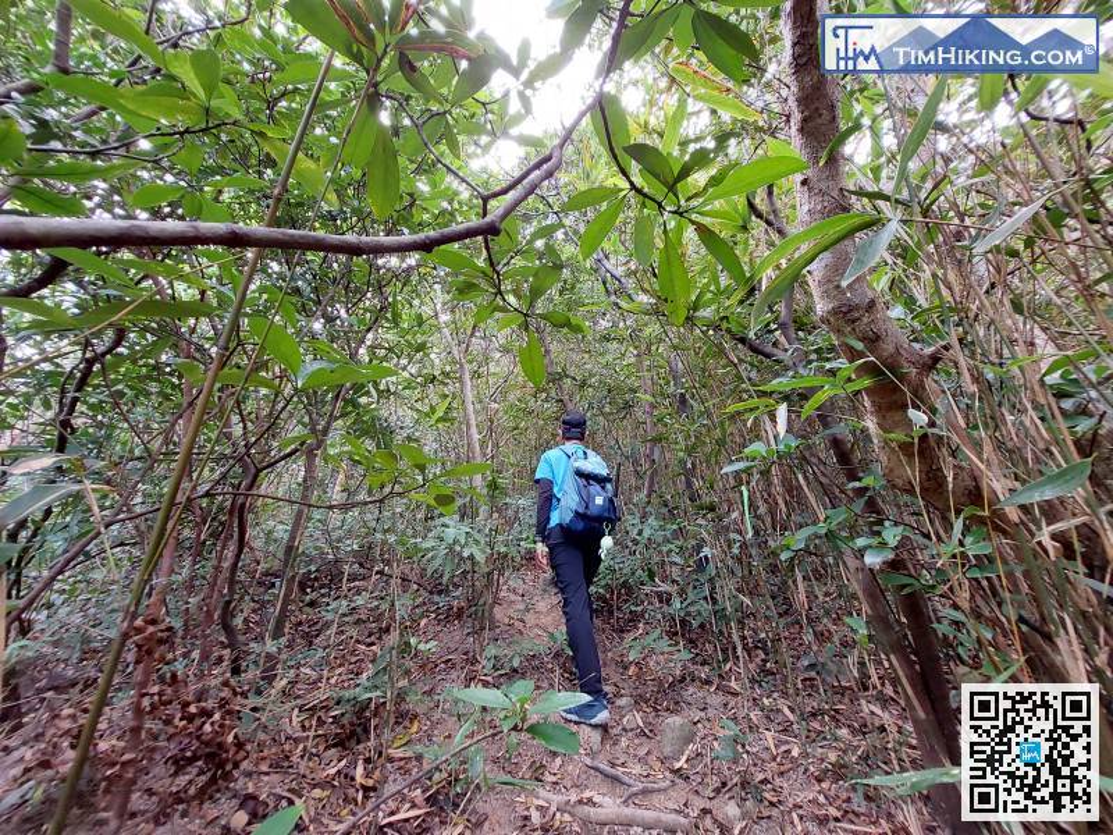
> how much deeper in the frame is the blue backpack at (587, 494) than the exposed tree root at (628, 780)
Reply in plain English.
The front-to-back separation from the exposed tree root at (628, 780) back to the blue backpack at (587, 494) is 0.72 m.
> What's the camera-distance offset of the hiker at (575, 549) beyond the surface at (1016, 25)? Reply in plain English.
With the surface at (1016, 25) set to zero depth, the hiker at (575, 549) sits at 1.75 m.
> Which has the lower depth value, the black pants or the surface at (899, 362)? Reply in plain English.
Out of the black pants and the surface at (899, 362), closest to the camera is the surface at (899, 362).
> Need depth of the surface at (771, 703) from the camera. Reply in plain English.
The distance from the camera to the surface at (771, 703) is 2.49 m.
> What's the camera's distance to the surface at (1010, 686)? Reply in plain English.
The camera sees the surface at (1010, 686) at a depth of 1.18 m.
